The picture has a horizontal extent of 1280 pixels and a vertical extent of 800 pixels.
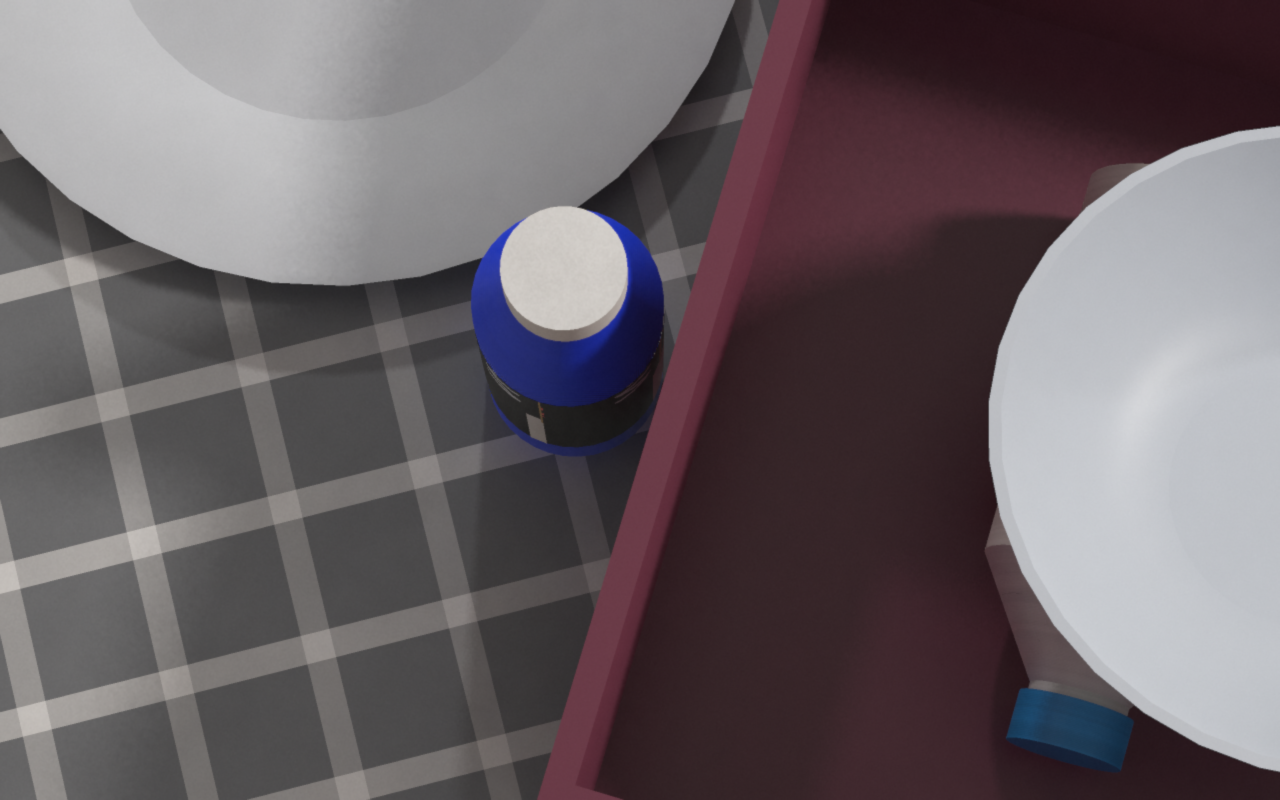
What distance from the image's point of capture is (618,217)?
0.939 meters

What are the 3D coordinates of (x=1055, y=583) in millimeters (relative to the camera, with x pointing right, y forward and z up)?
(98, 808, -43)

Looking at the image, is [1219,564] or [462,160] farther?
[462,160]

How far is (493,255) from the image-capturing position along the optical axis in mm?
843

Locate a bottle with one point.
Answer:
(570, 330)

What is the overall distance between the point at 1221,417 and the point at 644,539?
155mm

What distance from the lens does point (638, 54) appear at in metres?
0.935

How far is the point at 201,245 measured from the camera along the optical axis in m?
0.923

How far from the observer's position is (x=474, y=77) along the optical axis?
3.093 feet

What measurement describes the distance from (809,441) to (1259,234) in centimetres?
13.9

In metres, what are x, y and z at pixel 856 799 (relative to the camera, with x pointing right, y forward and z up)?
(0.057, 0.907, -0.105)

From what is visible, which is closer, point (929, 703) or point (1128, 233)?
point (1128, 233)

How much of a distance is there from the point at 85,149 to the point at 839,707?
252mm

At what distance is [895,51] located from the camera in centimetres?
94.5

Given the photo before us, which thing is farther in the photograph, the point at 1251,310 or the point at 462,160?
the point at 462,160

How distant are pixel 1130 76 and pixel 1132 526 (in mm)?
157

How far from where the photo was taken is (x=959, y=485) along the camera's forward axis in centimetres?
92.2

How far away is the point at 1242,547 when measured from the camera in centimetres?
84.1
